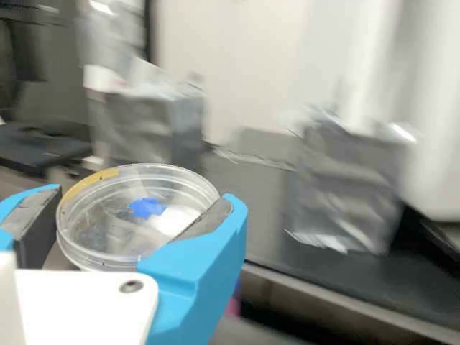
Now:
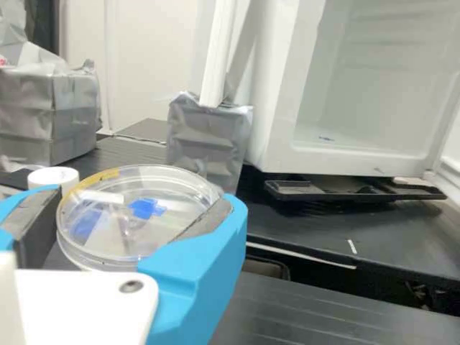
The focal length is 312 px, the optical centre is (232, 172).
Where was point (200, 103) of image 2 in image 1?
[346, 127]
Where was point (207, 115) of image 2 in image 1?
[353, 142]
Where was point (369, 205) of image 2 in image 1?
out of view
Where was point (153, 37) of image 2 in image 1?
[245, 41]
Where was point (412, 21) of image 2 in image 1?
out of view
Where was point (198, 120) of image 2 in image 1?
[341, 148]
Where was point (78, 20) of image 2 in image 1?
[173, 30]
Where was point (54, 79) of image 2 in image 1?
[174, 103]
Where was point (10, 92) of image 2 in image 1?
[128, 116]
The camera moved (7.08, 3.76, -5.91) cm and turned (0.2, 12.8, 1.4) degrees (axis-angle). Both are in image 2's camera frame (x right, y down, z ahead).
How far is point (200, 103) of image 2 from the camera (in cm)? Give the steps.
In image 1: (346, 127)
Lens distortion: small
Corrected for the turn = (346, 127) rotated by (-0.2, -12.8, -1.4) degrees = (271, 129)
Disparity in x = 271 − 200 = 71 px
Pixels from centre = 271 − 232 = 39 px
Depth = (focal length × move right − pixels from centre × move ahead) ÷ disparity = (312 × 7.08 − 39 × (-5.91)) ÷ 71 = (2208.96 − (-230.49)) ÷ 71 = 2439.45 ÷ 71 = 34.4 cm
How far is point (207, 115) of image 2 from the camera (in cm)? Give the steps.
In image 1: (353, 142)
Lens distortion: small
Corrected for the turn = (353, 142) rotated by (-0.2, -12.8, -1.4) degrees = (277, 143)
Disparity in x = 277 − 207 = 70 px
Pixels from centre = 277 − 232 = 45 px
Depth = (focal length × move right − pixels from centre × move ahead) ÷ disparity = (312 × 7.08 − 45 × (-5.91)) ÷ 70 = (2208.96 − (-265.95)) ÷ 70 = 2474.91 ÷ 70 = 35.4 cm
